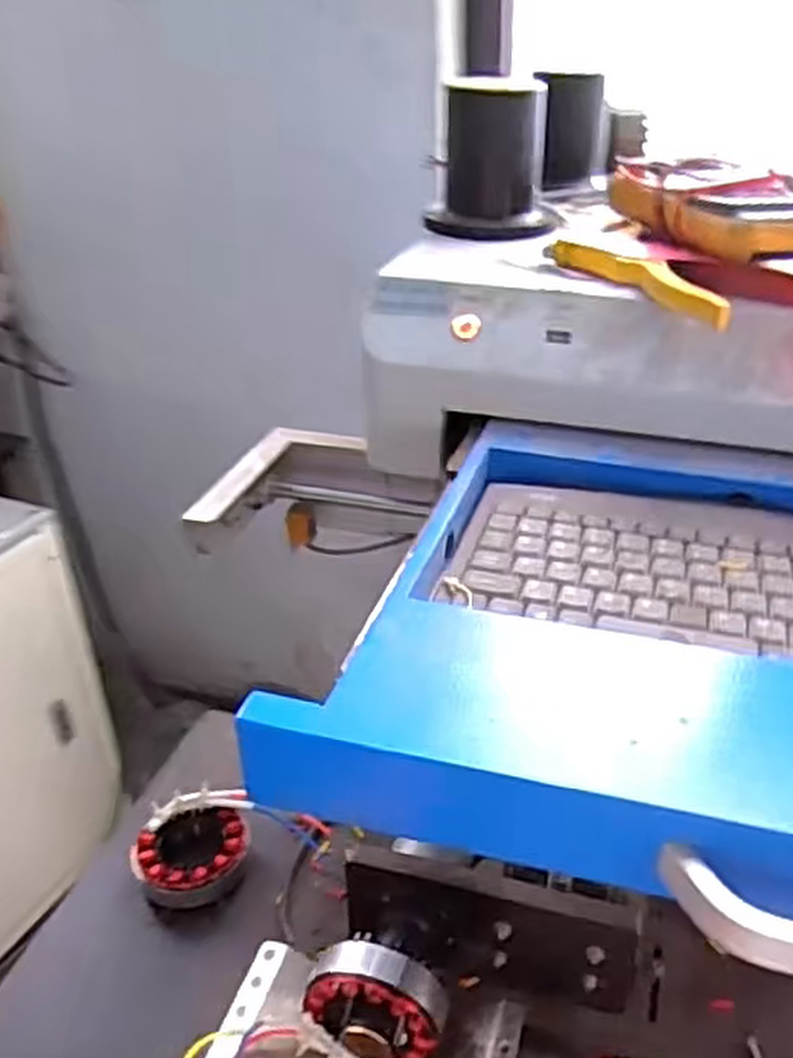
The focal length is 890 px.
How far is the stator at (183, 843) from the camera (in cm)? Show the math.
Opposite edges: (128, 851), (249, 850)
Physical span ≈ 9.6 cm
Span in the image = √((249 − 128)² + (851 − 850)²) = 121 px
Distance = focal length × physical span ÷ span in the image = 890 × 9.6 ÷ 121 = 70.6 cm
